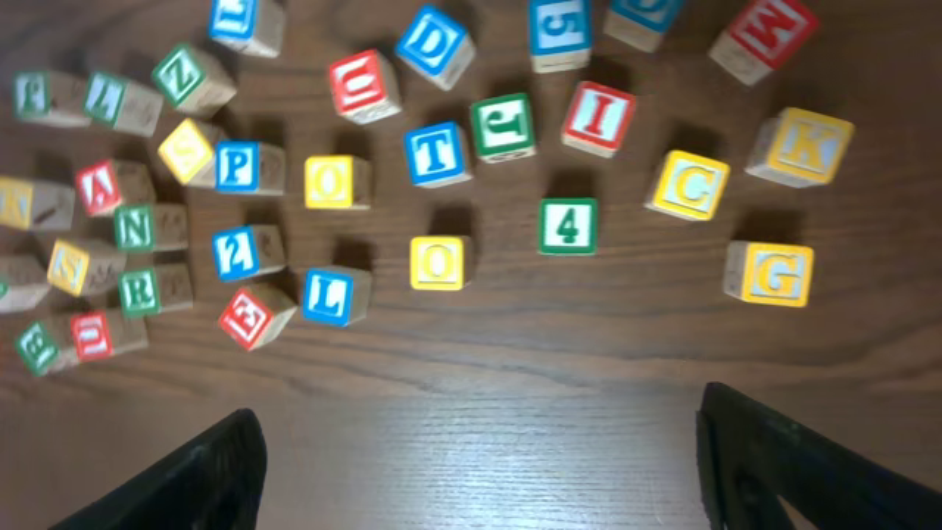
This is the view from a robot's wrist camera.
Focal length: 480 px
Operator: To end up at the wooden block near (47, 90), should the cube near (567, 214) be nudged left or right?
(A) right
(B) left
Robot: B
Operator: In the robot's view, is the cube near (567, 214) narrower than 0.6 in?
(A) Yes
(B) No
Robot: B
Operator: To reach the cube near (567, 214) in this image, which way should the wooden block near (47, 90) go vertically?
(A) up
(B) down
Robot: B
